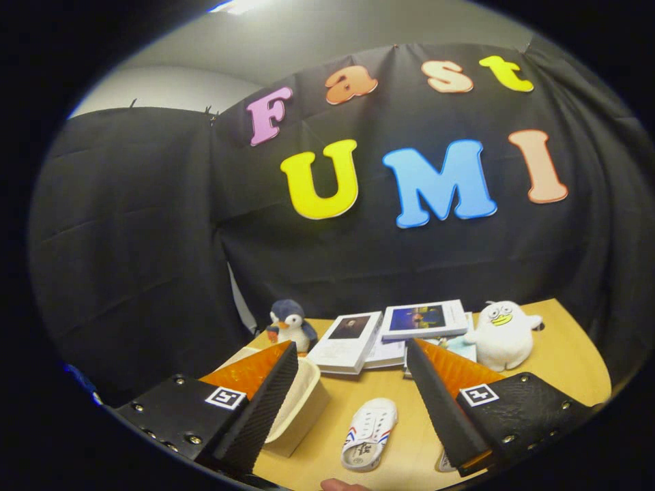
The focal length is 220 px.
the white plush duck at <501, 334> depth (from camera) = 32.8 cm
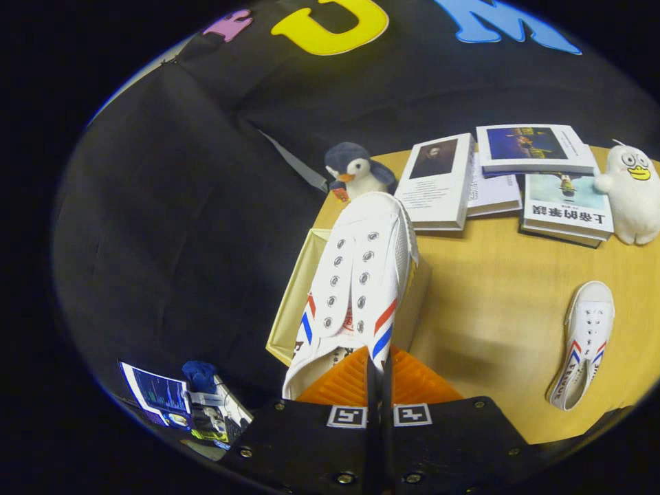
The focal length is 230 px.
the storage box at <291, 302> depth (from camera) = 40.5 cm
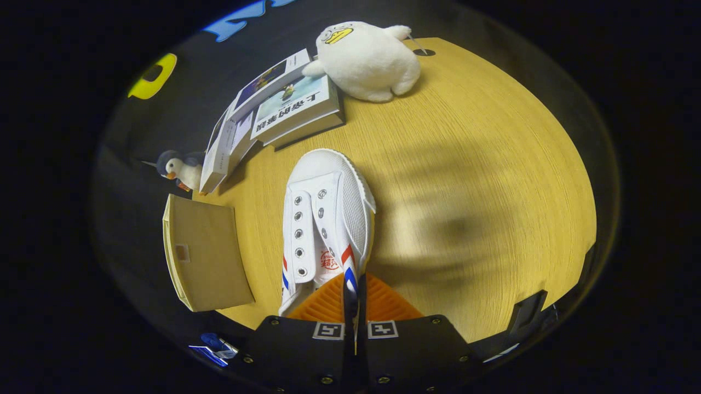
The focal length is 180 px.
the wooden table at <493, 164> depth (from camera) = 18.6 cm
